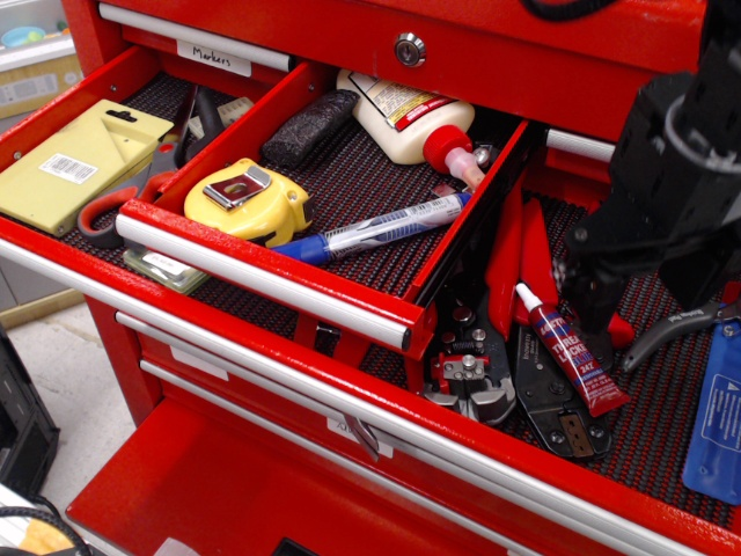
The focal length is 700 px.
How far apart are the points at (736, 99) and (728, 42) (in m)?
0.018
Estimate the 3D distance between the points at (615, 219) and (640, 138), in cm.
3.3
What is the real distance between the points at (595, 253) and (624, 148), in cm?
4.8
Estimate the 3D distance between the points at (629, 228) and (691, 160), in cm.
4.3
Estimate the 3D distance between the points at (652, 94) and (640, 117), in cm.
1.1
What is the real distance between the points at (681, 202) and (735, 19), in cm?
6.5
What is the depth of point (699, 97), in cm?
24.3
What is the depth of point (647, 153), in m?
0.275
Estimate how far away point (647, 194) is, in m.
0.282
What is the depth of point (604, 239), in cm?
27.9
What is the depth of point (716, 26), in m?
0.234
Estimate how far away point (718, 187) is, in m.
0.258
